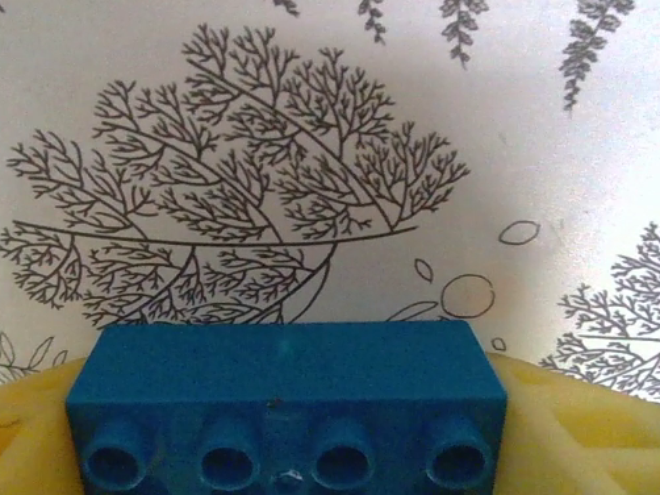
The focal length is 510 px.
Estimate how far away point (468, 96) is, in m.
0.075
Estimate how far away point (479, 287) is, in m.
0.086
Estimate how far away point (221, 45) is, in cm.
7.4
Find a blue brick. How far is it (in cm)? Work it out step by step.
Location: (372, 415)
Endpoints: (69, 416), (504, 416)
Apparent size = 504 − 69 = 435 px
Physical size ≈ 6.5 cm
Depth = focal length × physical size / apparent size = 510 × 6.5 / 435 = 7.6 cm
